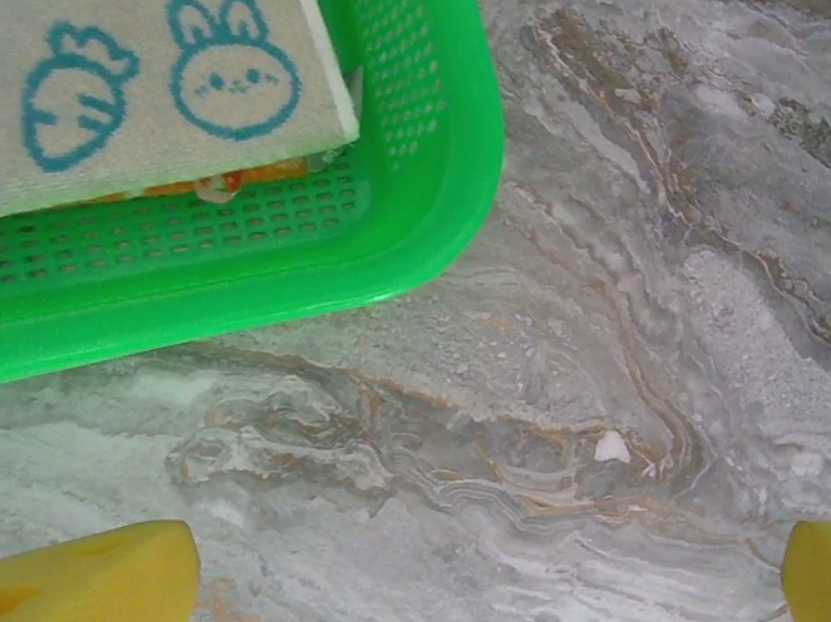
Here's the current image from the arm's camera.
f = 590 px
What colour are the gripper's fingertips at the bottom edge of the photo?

Yellow

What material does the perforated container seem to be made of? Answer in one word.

Plastic

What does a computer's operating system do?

It manages the computer's hardware and lets other programs run on it.

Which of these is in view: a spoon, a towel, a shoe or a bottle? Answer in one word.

Towel

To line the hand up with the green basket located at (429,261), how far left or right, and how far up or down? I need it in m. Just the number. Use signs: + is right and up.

-0.021, 0.006

